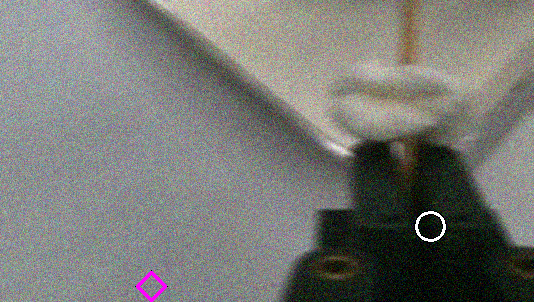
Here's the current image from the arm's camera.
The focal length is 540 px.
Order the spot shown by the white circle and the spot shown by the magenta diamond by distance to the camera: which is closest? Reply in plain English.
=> Looking at the spot shown by the white circle and the spot shown by the magenta diamond, the camera sits closer to the spot shown by the white circle.
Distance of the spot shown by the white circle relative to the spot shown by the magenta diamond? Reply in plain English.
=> Between the spot shown by the magenta diamond and the spot shown by the white circle, the distance is 3.5 in.
